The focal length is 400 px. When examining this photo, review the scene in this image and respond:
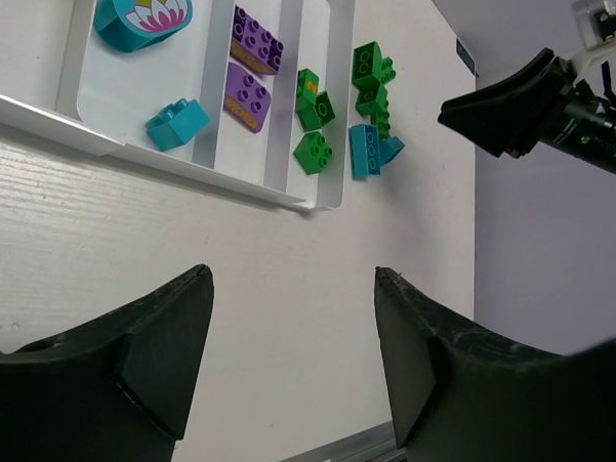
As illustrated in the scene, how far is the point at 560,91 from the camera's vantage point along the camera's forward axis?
376mm

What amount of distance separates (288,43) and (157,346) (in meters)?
0.37

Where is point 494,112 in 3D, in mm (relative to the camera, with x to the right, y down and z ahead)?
(196, -125, 419)

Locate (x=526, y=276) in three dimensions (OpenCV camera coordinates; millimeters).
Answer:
(441, 91, 807)

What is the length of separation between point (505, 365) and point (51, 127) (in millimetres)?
260

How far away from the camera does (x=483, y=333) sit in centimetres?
8.6

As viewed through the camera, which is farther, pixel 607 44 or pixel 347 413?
pixel 347 413

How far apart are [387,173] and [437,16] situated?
37.1 cm

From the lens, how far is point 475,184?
901 millimetres

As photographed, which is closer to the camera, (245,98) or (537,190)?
(245,98)

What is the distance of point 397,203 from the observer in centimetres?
58.8

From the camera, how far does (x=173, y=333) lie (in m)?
0.11

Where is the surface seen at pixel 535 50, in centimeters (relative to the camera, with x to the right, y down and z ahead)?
(47.6, -37.7, 83.3)

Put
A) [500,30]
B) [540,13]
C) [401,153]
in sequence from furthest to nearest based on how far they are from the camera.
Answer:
[500,30] > [540,13] > [401,153]

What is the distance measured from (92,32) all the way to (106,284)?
0.17 metres

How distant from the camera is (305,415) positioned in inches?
16.69

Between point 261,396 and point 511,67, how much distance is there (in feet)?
2.92

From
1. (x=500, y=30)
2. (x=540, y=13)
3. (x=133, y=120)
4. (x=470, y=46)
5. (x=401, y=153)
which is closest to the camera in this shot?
(x=133, y=120)

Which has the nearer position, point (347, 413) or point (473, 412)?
point (473, 412)

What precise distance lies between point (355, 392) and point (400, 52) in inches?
19.49

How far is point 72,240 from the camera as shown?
10.23 inches

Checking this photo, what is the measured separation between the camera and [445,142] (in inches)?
28.84

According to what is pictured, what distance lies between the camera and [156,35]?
270mm
